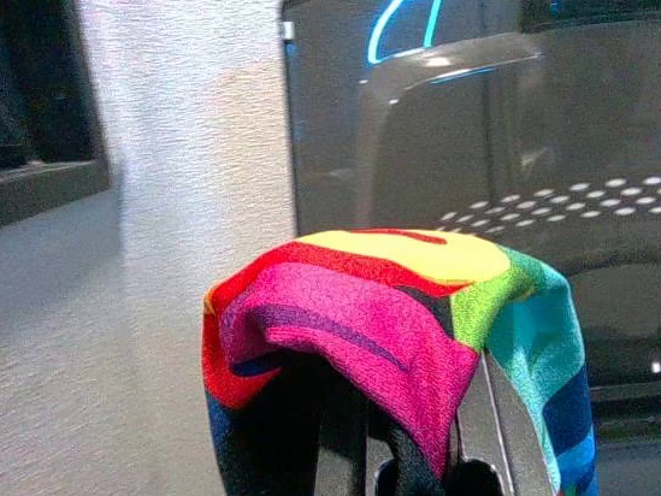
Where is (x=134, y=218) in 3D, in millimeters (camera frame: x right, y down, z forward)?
(-175, -26, 447)

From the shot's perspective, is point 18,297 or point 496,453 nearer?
point 496,453

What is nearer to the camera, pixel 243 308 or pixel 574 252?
pixel 243 308

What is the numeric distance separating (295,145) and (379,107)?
2.38 inches

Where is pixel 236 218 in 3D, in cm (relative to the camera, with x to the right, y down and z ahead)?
(-8.3, -2.6, 44.1)

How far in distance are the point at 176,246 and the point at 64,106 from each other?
14.6 cm

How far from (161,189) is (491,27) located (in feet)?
0.992

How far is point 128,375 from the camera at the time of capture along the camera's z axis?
0.441 metres

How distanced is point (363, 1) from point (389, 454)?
10.85 inches

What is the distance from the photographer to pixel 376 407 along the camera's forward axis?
0.240 ft

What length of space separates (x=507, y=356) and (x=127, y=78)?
41.9cm

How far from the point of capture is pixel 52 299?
0.357 m

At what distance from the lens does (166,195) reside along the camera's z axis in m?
0.443

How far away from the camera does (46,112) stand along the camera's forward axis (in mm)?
414

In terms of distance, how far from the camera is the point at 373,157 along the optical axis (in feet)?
0.971

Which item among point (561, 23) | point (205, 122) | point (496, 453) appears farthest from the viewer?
point (205, 122)

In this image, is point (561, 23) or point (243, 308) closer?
point (243, 308)

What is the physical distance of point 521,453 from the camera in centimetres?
6.8

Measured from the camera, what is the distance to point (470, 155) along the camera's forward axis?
295mm

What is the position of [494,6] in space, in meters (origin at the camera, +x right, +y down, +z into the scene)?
(0.093, -0.137, 0.274)

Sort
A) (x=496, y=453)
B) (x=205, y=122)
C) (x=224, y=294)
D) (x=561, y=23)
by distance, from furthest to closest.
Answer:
(x=205, y=122) → (x=561, y=23) → (x=224, y=294) → (x=496, y=453)

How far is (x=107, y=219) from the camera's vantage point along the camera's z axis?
433mm

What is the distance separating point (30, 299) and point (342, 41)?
0.868ft
